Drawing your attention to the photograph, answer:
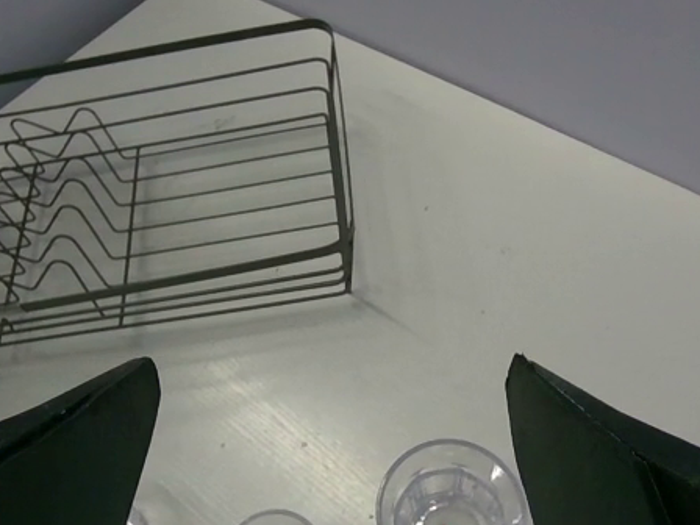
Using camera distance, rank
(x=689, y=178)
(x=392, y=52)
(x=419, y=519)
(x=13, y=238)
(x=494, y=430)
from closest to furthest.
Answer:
1. (x=419, y=519)
2. (x=494, y=430)
3. (x=689, y=178)
4. (x=13, y=238)
5. (x=392, y=52)

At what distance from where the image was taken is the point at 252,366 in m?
0.497

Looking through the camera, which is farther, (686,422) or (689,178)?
(689,178)

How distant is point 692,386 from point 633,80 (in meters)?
0.248

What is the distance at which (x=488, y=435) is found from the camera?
44.3 centimetres

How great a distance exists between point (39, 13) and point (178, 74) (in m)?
0.203

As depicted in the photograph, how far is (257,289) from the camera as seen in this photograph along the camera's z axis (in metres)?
0.534

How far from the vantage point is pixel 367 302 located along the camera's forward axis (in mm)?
516

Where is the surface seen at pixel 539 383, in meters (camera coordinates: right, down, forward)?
(0.039, 0.025, 0.124)

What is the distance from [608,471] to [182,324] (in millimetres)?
476

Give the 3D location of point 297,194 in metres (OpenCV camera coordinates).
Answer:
(-0.050, -0.064, 0.586)

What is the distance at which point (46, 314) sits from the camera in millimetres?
548

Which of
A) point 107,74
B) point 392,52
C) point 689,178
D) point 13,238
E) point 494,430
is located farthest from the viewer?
point 107,74

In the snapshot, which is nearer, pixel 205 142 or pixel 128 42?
pixel 205 142

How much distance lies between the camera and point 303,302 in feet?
1.716

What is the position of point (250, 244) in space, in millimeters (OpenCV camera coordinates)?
(-90, -16, 561)

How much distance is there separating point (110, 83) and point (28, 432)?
0.698 meters

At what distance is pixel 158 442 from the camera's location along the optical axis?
471 mm

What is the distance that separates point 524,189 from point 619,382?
194mm

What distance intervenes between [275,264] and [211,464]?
16.1cm

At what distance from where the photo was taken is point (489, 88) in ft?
2.035

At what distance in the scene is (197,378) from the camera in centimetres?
49.7

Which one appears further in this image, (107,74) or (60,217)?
(107,74)
